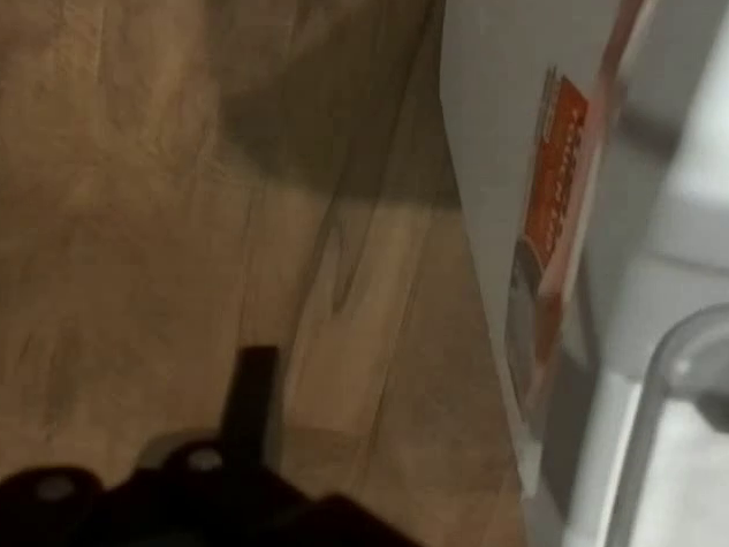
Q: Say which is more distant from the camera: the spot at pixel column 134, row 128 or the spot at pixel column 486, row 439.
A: spot at pixel column 486, row 439
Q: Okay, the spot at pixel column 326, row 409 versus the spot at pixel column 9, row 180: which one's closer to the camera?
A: spot at pixel column 9, row 180
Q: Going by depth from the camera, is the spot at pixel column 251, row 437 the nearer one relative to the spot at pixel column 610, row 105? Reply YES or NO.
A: YES
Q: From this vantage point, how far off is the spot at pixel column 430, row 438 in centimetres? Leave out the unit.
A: 88.3
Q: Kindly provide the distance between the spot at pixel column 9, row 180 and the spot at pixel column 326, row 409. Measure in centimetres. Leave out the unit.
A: 37.2
